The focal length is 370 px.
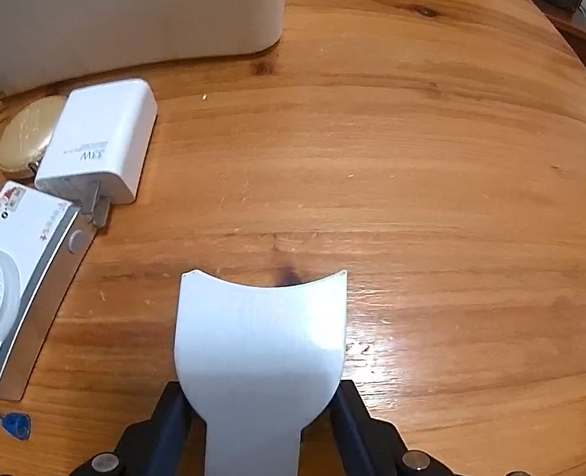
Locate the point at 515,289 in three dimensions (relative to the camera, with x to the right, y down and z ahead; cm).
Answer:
(8.8, 1.7, 12.6)

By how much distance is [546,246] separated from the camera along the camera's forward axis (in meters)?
0.135

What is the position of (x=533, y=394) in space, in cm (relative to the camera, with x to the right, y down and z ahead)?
(9.3, 5.4, 10.9)

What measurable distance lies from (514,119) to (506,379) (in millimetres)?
134

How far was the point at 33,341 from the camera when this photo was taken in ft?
0.350

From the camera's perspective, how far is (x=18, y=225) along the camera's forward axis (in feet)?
0.364

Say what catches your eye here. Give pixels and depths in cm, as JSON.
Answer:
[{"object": "worktop", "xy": [436, 172], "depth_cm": 14.6}]

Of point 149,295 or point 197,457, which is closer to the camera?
point 197,457

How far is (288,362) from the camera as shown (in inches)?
3.92

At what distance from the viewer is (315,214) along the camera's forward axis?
0.445 ft

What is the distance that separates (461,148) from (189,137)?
12.0 cm

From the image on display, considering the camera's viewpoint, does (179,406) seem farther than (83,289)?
No

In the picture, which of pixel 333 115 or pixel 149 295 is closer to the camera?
pixel 149 295

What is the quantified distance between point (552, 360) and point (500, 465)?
1.82 inches

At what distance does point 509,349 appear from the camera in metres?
0.116

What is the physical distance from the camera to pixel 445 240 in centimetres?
13.3

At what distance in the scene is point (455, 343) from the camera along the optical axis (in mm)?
117

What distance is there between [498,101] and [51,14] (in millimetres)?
238
